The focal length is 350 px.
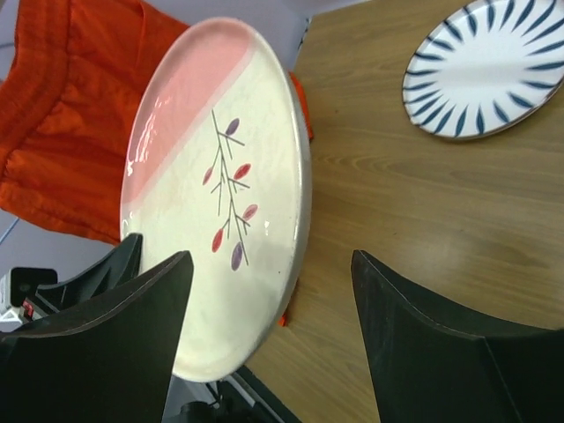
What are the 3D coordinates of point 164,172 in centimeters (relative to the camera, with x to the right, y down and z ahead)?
(-8.5, -2.9, 24.6)

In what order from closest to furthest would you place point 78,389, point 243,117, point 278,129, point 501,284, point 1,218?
point 78,389
point 278,129
point 243,117
point 501,284
point 1,218

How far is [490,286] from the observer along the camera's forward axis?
373 millimetres

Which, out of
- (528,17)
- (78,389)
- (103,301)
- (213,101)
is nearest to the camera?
(78,389)

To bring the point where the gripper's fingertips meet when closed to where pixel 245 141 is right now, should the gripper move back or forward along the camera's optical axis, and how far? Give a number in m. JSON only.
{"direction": "forward", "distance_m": 0.022}

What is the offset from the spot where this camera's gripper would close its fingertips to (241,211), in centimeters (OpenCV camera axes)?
(-1.5, -2.1, 2.1)

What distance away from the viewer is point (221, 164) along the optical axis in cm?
18.8

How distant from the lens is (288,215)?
14.2 cm

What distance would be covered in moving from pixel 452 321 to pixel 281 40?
31.73 inches

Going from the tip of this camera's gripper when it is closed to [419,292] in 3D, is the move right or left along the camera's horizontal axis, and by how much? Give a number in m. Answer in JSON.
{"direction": "right", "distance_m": 0.043}

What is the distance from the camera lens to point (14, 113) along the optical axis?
0.367 meters

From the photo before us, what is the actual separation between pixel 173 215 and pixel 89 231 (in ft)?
0.808

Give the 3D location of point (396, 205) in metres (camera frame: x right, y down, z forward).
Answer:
(0.156, -0.011, 0.482)

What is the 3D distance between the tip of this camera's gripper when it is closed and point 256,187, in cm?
3.5

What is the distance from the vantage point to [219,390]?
0.628 metres

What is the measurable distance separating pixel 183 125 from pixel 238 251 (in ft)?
0.337

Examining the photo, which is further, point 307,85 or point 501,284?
point 307,85

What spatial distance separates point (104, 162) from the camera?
1.406 ft

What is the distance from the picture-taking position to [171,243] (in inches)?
9.08

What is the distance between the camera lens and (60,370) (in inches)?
2.49

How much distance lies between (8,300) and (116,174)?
18.5cm

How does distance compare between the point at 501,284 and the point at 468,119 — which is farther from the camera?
the point at 468,119

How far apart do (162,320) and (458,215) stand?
0.396 meters

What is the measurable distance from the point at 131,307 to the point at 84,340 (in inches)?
0.84

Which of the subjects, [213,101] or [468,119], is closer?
[213,101]

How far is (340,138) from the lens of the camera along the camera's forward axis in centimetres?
59.1

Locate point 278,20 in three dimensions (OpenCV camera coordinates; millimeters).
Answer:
(-14, -421, 751)
